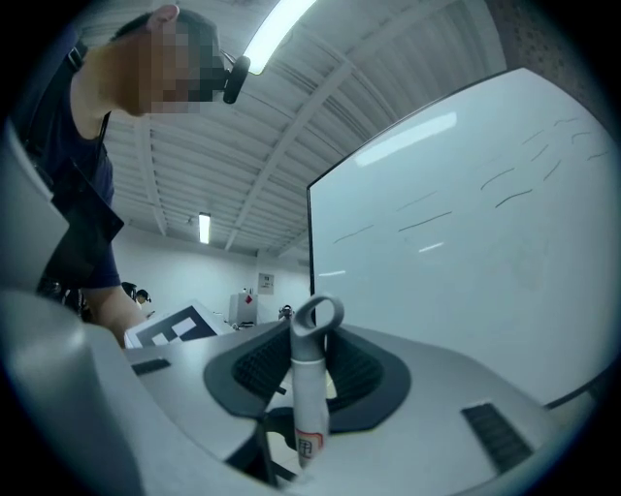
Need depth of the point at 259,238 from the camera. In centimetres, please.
365
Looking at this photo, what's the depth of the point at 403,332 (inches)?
10
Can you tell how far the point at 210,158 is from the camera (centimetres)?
153
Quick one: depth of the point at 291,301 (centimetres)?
416
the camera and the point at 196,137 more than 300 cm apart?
nope
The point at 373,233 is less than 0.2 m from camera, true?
nope
